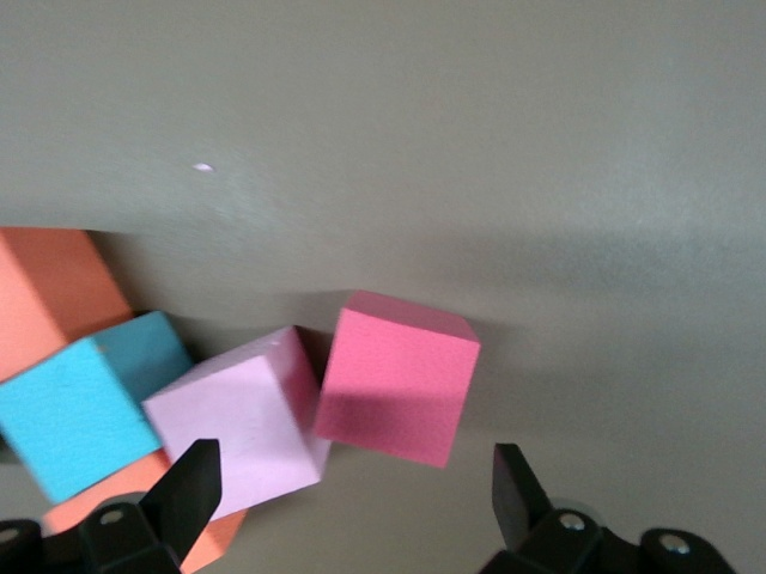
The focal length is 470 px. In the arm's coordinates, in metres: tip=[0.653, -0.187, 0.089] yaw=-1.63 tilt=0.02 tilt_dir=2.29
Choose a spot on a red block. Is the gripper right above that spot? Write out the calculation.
Red block: at (401, 377)
Spot straight below the gripper: (364, 425)
Offset right in the image ≈ 0.017 m
Offset up in the image ≈ 0.022 m
Image right, in the arm's axes = (cos(yaw), sin(yaw)) = (cos(-1.63), sin(-1.63)) = (-0.059, -0.998)
Image up, in the arm's axes = (-sin(yaw), cos(yaw)) = (0.998, -0.059)
Move = offset right × image right + offset up × image up = 0.017 × (-0.059, -0.998) + 0.022 × (0.998, -0.059) = (0.021, -0.018) m
New position = tip + move = (0.653, -0.187) + (0.021, -0.018) = (0.674, -0.205) m
Distance to move = √(0.021² + (-0.018)²) = 0.028 m
Lined up (within 0.02 m)? 0.028 ≥ 0.02, so no
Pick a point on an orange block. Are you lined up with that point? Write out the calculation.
Orange block: at (48, 293)
Spot straight below the gripper: (364, 425)
Offset right in the image ≈ -0.143 m
Offset up in the image ≈ 0.060 m
Image right, in the arm's axes = (cos(yaw), sin(yaw)) = (cos(-1.63), sin(-1.63)) = (-0.059, -0.998)
Image up, in the arm's axes = (-sin(yaw), cos(yaw)) = (0.998, -0.059)
Move = offset right × image right + offset up × image up = -0.143 × (-0.059, -0.998) + 0.060 × (0.998, -0.059) = (0.068, 0.139) m
New position = tip + move = (0.653, -0.187) + (0.068, 0.139) = (0.721, -0.048) m
Distance to move = √(0.068² + 0.139²) = 0.155 m
Lined up (within 0.02 m)? 0.155 ≥ 0.02, so no
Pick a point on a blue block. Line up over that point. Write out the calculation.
Blue block: at (79, 407)
Spot straight below the gripper: (364, 425)
Offset right in the image ≈ -0.127 m
Offset up in the image ≈ 0.010 m
Image right, in the arm's axes = (cos(yaw), sin(yaw)) = (cos(-1.63), sin(-1.63)) = (-0.059, -0.998)
Image up, in the arm's axes = (-sin(yaw), cos(yaw)) = (0.998, -0.059)
Move = offset right × image right + offset up × image up = -0.127 × (-0.059, -0.998) + 0.010 × (0.998, -0.059) = (0.017, 0.126) m
New position = tip + move = (0.653, -0.187) + (0.017, 0.126) = (0.670, -0.061) m
Distance to move = √(0.017² + 0.126²) = 0.127 m
Already lined up (within 0.02 m)? 0.127 ≥ 0.02, so no
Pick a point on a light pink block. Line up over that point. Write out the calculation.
Light pink block: at (239, 419)
Spot straight below the gripper: (364, 425)
Offset right in the image ≈ -0.054 m
Offset up in the image ≈ 0.004 m
Image right, in the arm's axes = (cos(yaw), sin(yaw)) = (cos(-1.63), sin(-1.63)) = (-0.059, -0.998)
Image up, in the arm's axes = (-sin(yaw), cos(yaw)) = (0.998, -0.059)
Move = offset right × image right + offset up × image up = -0.054 × (-0.059, -0.998) + 0.004 × (0.998, -0.059) = (0.007, 0.054) m
New position = tip + move = (0.653, -0.187) + (0.007, 0.054) = (0.660, -0.133) m
Distance to move = √(0.007² + 0.054²) = 0.054 m
Already lined up (within 0.02 m)? 0.054 ≥ 0.02, so no
